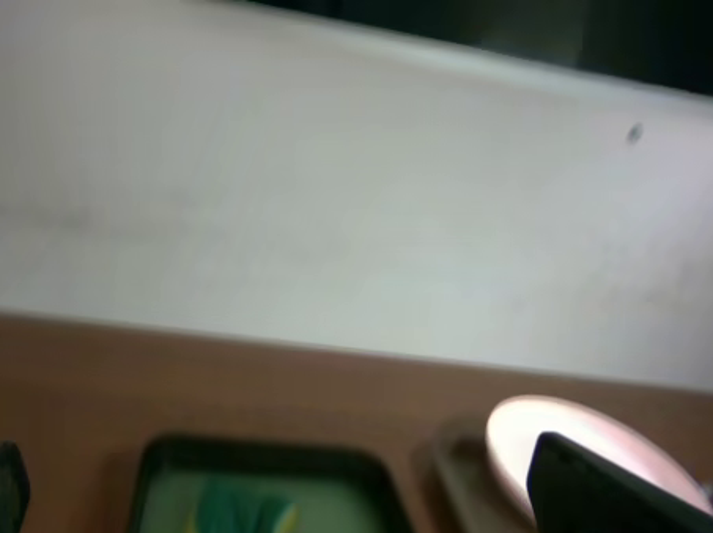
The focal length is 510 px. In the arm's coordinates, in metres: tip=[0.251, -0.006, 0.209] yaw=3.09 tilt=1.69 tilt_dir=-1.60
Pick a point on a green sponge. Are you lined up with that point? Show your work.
Green sponge: pixel (240, 525)
Where the gripper would land if lowered vertically: below the image
Offset right in the image ≈ 0.009 m
Offset up in the image ≈ 0.184 m
Image right, in the arm's axes = (cos(yaw), sin(yaw)) = (cos(3.09), sin(3.09)) = (-0.999, 0.052)
Image up, in the arm's axes = (-sin(yaw), cos(yaw)) = (-0.052, -0.999)
Move = offset right × image right + offset up × image up = 0.009 × (-0.999, 0.052) + 0.184 × (-0.052, -0.999) = (-0.019, -0.183) m
Target = tip + move = (0.251, -0.006) + (-0.019, -0.183) = (0.232, -0.189) m
Length of the move = √((-0.019)² + (-0.183)²) = 0.184 m
Lined up (within 0.02 m)? 0.184 ≥ 0.02, so no
